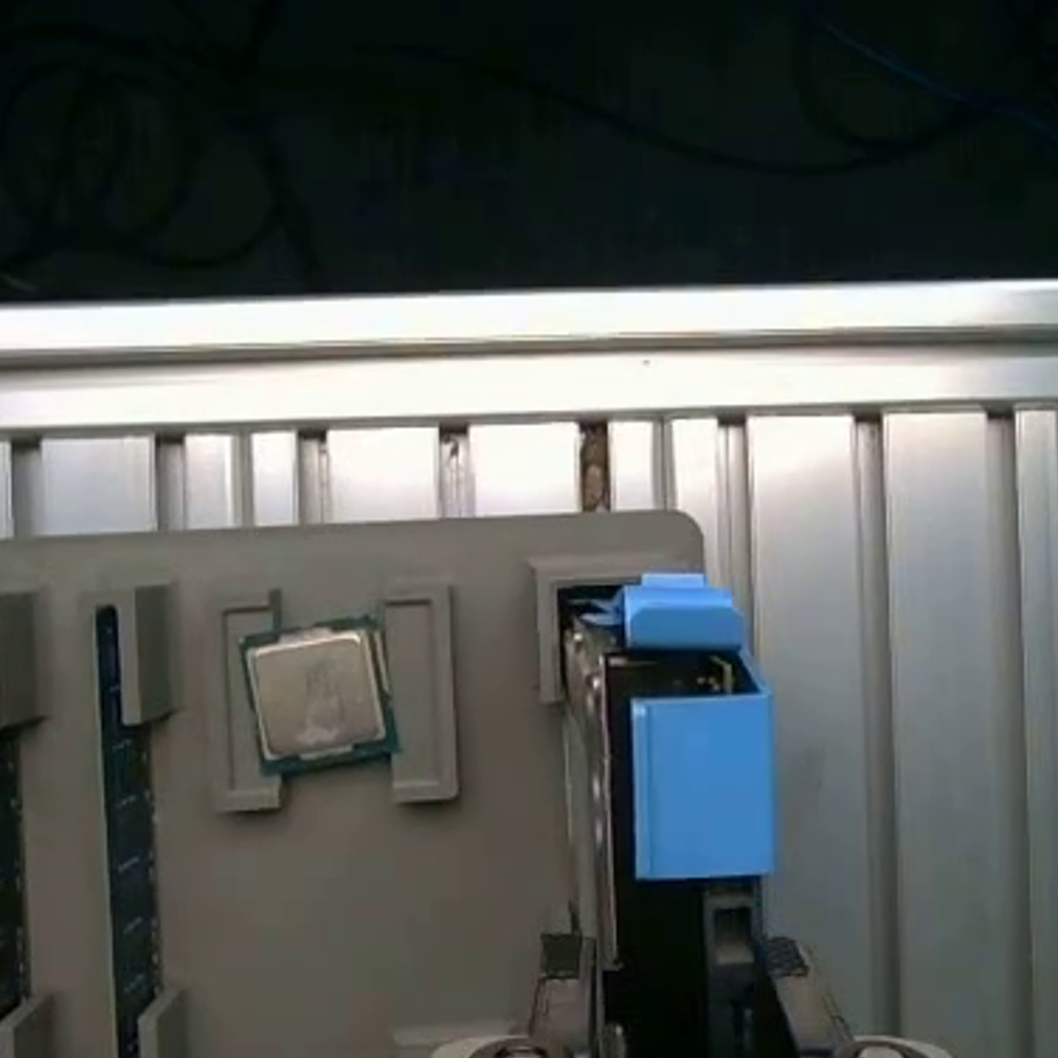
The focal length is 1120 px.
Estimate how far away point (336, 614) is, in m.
0.303
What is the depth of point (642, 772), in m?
0.161
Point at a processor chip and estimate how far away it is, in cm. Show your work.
Position in the image: (316, 679)
Edge pixels: (308, 629), (329, 763)
Size in pixels = √((329 - 308)² + (763 - 629)²) = 136 px
Real size ≈ 3.6 cm
Distance from the camera = focal length × real size / size in pixels = 1120 × 3.6 / 136 = 29.6 cm
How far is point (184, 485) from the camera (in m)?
0.314
